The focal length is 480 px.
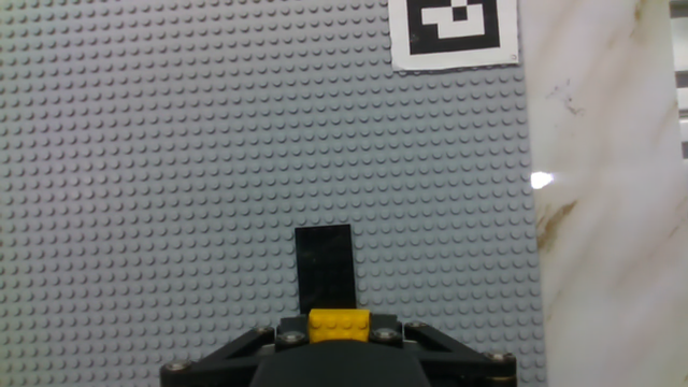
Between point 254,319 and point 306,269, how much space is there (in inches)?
1.63

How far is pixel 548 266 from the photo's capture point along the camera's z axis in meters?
0.274

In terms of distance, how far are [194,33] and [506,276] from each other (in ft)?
0.732

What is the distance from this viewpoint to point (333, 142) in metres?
0.275

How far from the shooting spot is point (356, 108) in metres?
0.275

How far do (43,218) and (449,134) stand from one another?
0.236m

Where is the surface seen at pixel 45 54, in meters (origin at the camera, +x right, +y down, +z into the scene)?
(-0.172, -0.077, 0.278)

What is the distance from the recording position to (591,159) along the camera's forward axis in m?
0.273

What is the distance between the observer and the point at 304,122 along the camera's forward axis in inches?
10.80

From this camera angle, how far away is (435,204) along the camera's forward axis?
274 mm

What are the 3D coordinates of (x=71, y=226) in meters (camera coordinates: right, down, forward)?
(-0.157, 0.021, 0.278)

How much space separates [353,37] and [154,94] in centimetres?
11.7

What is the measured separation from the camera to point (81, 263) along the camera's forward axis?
0.276 m

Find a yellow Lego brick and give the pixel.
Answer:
(339, 325)

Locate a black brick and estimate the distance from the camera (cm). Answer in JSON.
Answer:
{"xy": [326, 267], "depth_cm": 27.2}

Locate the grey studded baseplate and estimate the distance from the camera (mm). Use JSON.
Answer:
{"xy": [161, 194], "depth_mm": 277}

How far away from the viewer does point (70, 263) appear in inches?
10.91
